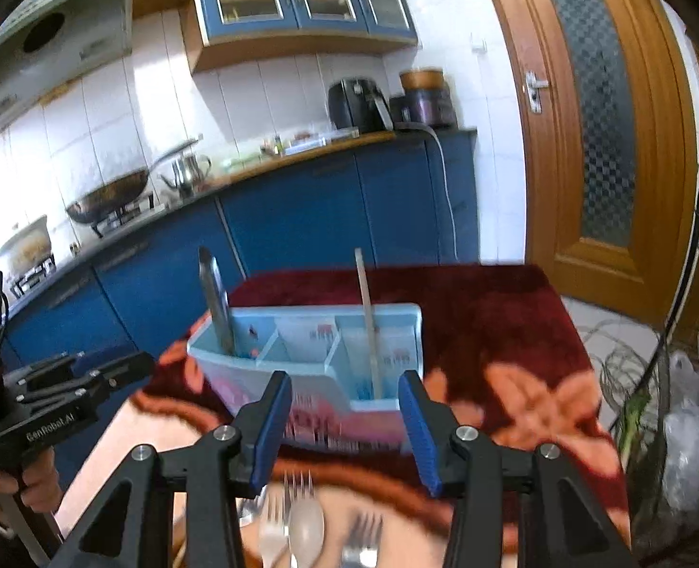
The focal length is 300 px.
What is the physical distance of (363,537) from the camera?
0.15m

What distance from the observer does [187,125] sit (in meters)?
0.96

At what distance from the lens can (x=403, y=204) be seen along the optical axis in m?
1.11

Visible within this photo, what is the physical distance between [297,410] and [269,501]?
0.288ft

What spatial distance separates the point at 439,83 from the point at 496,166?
49.5 centimetres

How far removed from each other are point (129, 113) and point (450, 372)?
136.2 cm

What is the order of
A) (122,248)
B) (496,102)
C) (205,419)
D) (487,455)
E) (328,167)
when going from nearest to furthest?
(487,455)
(205,419)
(122,248)
(328,167)
(496,102)

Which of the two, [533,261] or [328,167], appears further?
[533,261]

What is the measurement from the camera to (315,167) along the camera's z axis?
0.84m

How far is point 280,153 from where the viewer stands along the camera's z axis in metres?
1.05

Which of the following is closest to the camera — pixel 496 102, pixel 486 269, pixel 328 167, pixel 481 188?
pixel 486 269

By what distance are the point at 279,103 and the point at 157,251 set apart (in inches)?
37.11

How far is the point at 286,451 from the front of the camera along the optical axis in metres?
0.23

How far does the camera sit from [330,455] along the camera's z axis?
22.2cm

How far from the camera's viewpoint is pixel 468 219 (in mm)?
1428

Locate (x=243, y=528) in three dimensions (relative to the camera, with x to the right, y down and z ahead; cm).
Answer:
(-8.6, 19.6, 16.4)

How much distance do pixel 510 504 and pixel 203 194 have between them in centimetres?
79.8

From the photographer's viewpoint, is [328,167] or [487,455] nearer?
[487,455]

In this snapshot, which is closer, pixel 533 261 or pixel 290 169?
pixel 290 169

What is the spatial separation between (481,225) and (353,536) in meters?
1.62

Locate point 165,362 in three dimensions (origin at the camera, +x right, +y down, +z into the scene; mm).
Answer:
(-284, 117, 377)

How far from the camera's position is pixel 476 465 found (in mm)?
55

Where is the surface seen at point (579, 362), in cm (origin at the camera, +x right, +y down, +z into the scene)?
(24.4, 7.8, 23.1)
